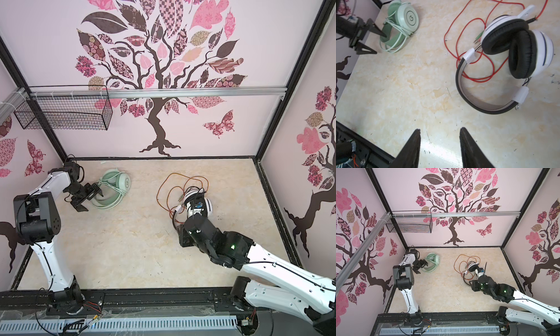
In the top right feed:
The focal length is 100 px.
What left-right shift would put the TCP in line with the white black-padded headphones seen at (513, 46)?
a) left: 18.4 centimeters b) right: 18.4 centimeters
b

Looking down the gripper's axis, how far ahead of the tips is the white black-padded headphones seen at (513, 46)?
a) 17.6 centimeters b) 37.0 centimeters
a

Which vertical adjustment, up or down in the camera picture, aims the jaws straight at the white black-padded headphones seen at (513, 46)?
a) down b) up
b

